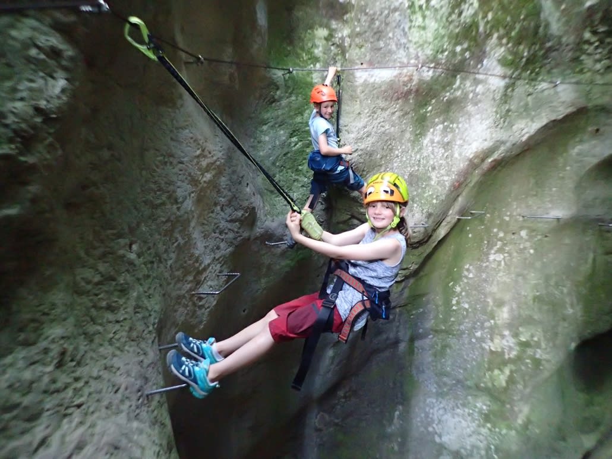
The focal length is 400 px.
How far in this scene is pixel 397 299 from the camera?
3.90 m

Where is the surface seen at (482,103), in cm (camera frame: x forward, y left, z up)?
(343, -151, 108)

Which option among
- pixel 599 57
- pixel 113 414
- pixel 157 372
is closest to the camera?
pixel 113 414

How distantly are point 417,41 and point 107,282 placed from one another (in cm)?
308

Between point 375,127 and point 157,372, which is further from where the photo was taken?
point 375,127

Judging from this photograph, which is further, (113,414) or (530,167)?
(530,167)

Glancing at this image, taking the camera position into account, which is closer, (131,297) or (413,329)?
(131,297)

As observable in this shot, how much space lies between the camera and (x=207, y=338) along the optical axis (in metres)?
2.91

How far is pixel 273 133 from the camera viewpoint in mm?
3494

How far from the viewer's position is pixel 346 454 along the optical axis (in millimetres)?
4188

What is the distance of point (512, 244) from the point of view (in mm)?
3453

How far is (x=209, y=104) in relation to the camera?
2773 millimetres

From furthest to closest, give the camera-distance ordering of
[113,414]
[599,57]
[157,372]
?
[599,57] > [157,372] > [113,414]

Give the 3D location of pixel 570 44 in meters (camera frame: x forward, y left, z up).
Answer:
(3.19, -2.11, 1.48)

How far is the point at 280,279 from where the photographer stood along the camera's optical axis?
363 centimetres

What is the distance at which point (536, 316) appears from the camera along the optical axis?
337 centimetres

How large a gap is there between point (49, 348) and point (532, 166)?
3.60m

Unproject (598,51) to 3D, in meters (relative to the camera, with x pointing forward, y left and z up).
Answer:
(3.15, -2.30, 1.40)

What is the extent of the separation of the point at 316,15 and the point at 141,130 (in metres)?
2.27

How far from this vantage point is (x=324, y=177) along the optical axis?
330cm

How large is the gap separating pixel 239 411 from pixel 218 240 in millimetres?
1935

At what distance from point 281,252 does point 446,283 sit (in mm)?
1549

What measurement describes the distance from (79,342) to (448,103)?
3.28 meters
